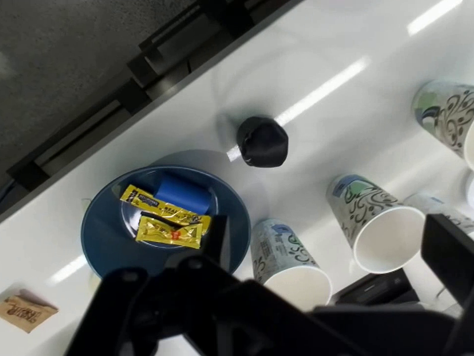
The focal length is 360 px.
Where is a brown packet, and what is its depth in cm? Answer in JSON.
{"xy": [23, 313], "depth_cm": 46.1}
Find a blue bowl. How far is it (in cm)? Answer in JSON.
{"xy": [111, 251], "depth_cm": 41.3}
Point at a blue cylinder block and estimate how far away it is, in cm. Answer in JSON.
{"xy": [183, 194], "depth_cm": 40.6}
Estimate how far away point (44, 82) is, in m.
1.140
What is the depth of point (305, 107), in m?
0.420
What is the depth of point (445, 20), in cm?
40.4
